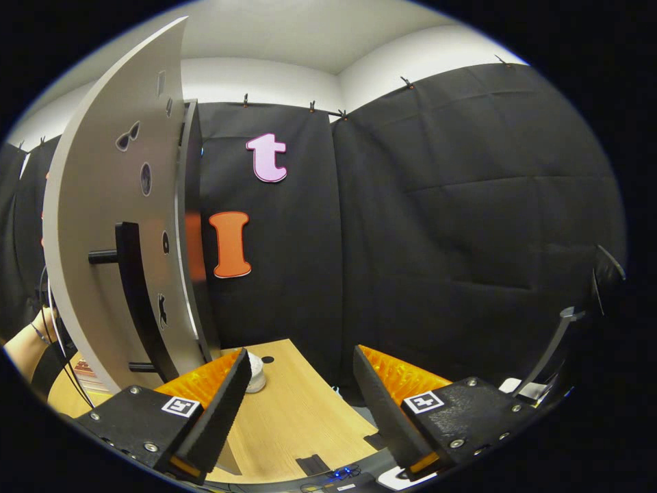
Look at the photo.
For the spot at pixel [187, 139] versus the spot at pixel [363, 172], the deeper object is the spot at pixel [363, 172].
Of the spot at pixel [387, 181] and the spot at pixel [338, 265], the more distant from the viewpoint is the spot at pixel [338, 265].
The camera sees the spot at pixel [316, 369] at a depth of 0.547 m.
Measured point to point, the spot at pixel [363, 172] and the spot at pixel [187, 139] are 0.404 m apart.
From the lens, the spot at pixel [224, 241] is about 0.420 m away.
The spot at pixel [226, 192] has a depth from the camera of 0.417 m.
